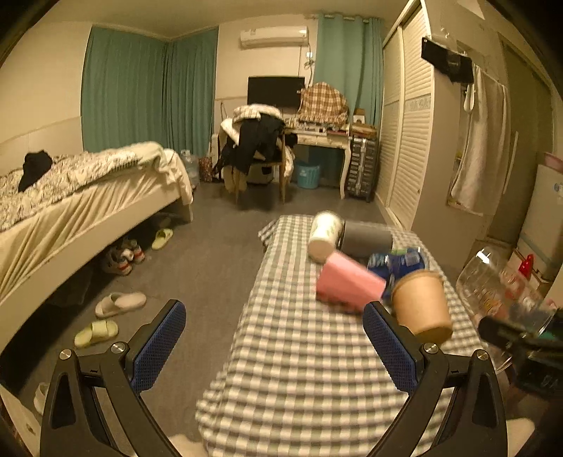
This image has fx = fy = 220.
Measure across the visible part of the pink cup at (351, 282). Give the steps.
Real size ≈ 6.2 cm
Endpoints: (340, 302), (362, 265)
Size in the image = √((362 - 340)² + (302 - 265)²) = 43 px
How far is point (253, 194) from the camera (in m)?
2.297
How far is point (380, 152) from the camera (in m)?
2.208
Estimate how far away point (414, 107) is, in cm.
120.6
